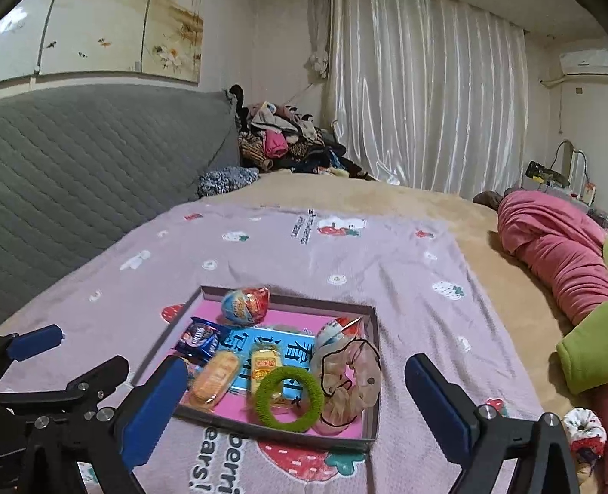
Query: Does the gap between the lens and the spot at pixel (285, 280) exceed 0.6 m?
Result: no
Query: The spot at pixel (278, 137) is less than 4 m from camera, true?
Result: yes
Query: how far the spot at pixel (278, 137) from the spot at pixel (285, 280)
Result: roughly 1.47 m
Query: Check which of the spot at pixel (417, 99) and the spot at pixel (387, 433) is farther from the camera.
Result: the spot at pixel (417, 99)
